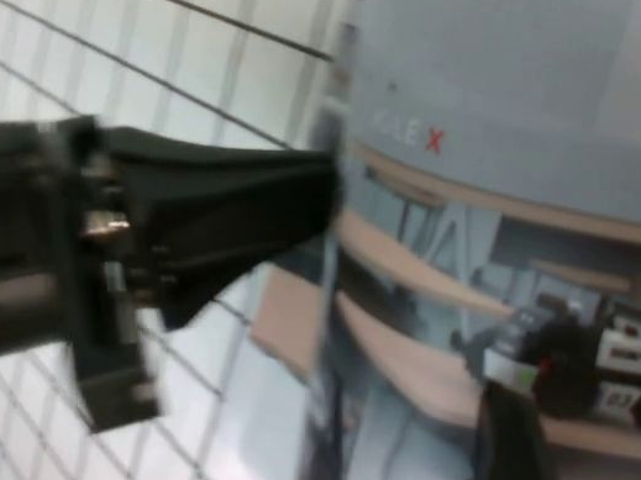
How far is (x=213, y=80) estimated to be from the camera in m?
0.364

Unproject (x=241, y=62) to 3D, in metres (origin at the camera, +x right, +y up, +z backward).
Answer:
(-0.036, 0.082, -0.348)

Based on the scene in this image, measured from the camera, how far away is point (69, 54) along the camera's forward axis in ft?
1.542

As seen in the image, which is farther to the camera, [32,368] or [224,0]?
[32,368]

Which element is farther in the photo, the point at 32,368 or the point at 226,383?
the point at 32,368

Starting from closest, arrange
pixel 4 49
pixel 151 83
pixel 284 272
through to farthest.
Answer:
pixel 284 272
pixel 151 83
pixel 4 49

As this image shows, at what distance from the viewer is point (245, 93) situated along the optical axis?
0.346 m

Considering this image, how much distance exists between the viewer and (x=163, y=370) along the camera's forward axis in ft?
1.263

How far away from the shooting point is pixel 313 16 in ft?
1.027

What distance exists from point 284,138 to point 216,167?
10.5cm

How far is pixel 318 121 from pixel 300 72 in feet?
0.086

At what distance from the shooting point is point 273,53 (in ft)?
1.088

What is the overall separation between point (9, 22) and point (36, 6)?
0.043 m

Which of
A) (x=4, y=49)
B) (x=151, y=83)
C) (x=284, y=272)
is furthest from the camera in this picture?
(x=4, y=49)

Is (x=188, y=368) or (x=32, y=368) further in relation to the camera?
(x=32, y=368)

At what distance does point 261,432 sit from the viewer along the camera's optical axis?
327 mm

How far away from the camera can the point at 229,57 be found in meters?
0.354

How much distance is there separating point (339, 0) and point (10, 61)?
0.321m

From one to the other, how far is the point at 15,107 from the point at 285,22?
27.7cm

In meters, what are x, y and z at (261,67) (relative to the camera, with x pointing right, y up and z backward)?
(-0.027, 0.078, -0.338)

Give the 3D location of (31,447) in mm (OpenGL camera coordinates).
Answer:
(-185, -133, -490)

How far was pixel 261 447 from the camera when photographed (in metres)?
0.328
